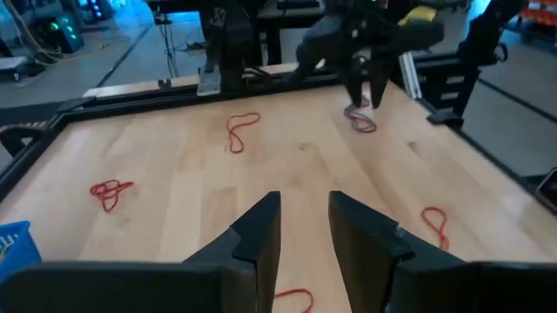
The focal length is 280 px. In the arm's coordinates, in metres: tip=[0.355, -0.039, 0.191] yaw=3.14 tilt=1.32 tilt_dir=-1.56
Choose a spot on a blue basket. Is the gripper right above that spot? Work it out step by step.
Blue basket: pixel (22, 256)
Where the gripper would land: below the image
Offset right in the image ≈ -0.286 m
Offset up in the image ≈ 0.100 m
Image right, in the arm's axes = (cos(yaw), sin(yaw)) = (cos(3.14), sin(3.14)) = (-1.000, 0.002)
Image up, in the arm's axes = (-sin(yaw), cos(yaw)) = (-0.002, -1.000)
Move = offset right × image right + offset up × image up = -0.286 × (-1.000, 0.002) + 0.100 × (-0.002, -1.000) = (0.286, -0.101) m
Goal = tip + move = (0.355, -0.039) + (0.286, -0.101) = (0.641, -0.140) m
Distance to move = √(0.286² + (-0.101)²) = 0.303 m
Lined up (within 0.02 m)? 0.303 ≥ 0.02, so no
